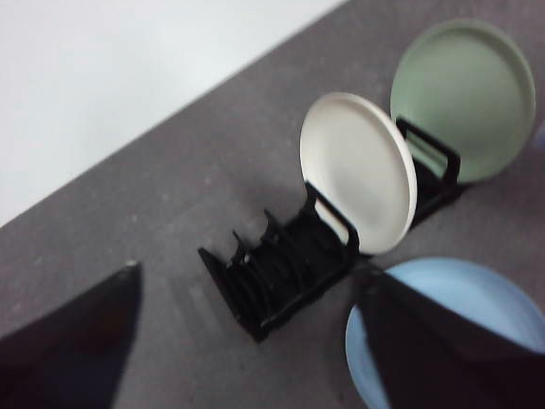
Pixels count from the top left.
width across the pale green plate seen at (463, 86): 0.185 metres
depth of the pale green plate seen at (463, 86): 0.550 metres
